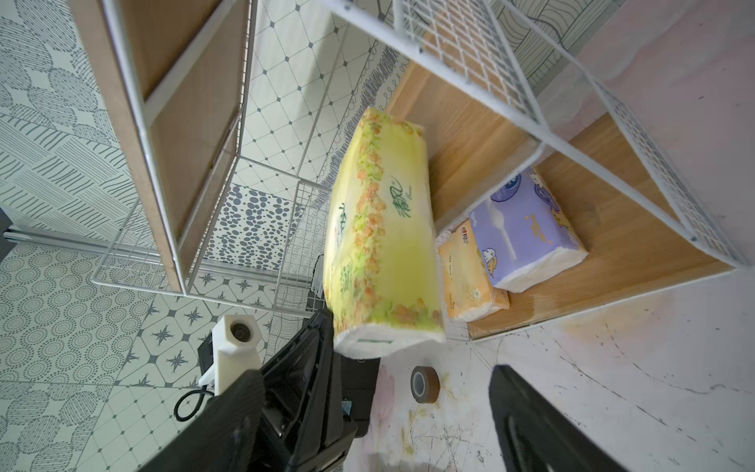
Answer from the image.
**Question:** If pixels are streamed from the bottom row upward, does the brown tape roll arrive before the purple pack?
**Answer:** yes

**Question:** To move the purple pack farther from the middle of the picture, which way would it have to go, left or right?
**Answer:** right

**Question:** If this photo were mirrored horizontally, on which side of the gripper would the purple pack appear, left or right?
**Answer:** left

